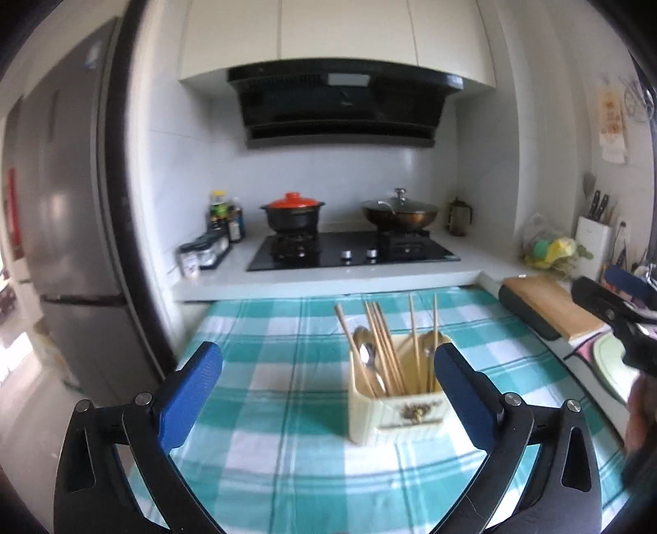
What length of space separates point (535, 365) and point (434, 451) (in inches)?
13.25

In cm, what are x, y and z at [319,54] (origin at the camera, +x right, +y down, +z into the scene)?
(-2.5, -74.8, 63.6)

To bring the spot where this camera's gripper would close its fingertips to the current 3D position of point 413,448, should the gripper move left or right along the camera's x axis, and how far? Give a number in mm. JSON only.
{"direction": "right", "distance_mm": 134}

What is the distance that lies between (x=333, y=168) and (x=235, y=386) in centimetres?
105.2

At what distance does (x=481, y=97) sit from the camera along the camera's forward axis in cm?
79.9

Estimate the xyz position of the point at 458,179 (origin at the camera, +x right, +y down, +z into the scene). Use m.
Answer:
(0.712, -0.502, 1.177)

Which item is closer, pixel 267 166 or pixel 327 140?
pixel 327 140

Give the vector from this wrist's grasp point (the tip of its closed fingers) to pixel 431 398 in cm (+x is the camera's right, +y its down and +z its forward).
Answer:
(13.0, 12.1, 13.5)

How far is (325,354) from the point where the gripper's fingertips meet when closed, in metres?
0.423

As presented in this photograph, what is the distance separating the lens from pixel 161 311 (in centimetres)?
67.6

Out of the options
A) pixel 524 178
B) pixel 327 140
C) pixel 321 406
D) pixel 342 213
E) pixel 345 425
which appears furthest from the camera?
pixel 342 213

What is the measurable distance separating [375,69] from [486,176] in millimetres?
680

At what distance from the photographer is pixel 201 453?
0.289 meters

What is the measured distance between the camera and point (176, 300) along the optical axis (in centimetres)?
73.4

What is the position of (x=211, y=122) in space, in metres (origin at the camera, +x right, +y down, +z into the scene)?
(-0.570, -0.741, 1.008)

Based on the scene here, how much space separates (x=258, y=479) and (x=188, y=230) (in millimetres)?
872

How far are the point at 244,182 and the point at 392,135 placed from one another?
0.747 meters

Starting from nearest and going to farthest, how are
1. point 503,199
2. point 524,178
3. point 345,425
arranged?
point 345,425, point 524,178, point 503,199

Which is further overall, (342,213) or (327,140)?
(342,213)

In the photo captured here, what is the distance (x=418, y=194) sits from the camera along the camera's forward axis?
1.228m

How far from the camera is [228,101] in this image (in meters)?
0.988

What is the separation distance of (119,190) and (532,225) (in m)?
1.433

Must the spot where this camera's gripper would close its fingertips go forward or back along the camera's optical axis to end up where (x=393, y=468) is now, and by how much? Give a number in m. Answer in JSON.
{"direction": "forward", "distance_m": 0.146}

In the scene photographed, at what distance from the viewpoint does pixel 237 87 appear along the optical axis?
0.729 meters

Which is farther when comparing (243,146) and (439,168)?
(439,168)

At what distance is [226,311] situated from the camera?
68.6 cm

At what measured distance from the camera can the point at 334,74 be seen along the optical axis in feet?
2.359
